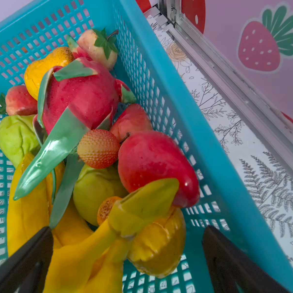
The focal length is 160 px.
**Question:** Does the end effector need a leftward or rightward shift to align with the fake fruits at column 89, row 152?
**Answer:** Should be left.

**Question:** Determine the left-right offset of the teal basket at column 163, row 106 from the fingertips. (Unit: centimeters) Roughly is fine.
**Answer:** Approximately 3 cm right.

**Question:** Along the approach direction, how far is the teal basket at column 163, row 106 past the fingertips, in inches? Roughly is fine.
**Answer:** Estimated 3 in.

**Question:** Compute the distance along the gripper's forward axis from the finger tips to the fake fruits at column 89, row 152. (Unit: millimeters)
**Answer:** The fake fruits at column 89, row 152: 66 mm.

